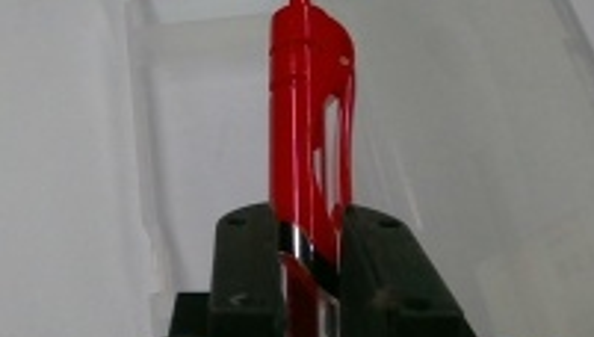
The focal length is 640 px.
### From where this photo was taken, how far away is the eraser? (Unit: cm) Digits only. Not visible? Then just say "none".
none

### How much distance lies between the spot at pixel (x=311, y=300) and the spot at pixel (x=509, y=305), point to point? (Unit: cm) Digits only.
8.3

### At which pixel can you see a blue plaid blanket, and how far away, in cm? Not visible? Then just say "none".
none

